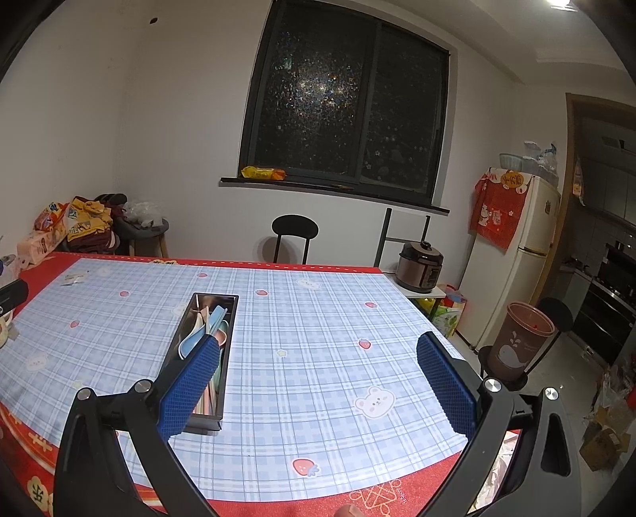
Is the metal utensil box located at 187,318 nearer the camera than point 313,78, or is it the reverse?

The metal utensil box located at 187,318

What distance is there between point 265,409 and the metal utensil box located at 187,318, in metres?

Approx. 0.210 m

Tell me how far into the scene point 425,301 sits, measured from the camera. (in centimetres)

Approx. 152.9 cm

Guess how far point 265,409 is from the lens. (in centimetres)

Approx. 28.7 cm

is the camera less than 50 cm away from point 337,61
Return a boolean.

False

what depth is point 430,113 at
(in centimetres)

Approx. 143.7 cm

